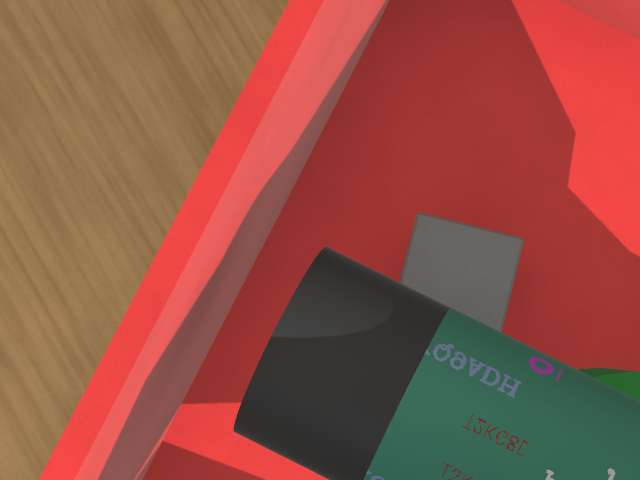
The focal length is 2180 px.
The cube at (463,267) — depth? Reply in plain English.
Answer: Close to 68.8 centimeters.
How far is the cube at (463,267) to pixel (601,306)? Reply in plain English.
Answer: approx 6.0 centimeters
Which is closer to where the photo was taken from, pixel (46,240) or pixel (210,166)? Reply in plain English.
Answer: Pixel (210,166) is closer to the camera.
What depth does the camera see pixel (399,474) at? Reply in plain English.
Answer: About 60.3 centimeters.
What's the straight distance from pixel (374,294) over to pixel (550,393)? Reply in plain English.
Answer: Straight line: 5.6 centimeters.
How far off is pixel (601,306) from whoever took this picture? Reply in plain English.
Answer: 72.2 centimeters or so.
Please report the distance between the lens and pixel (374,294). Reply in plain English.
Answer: The depth is 61.2 centimeters.
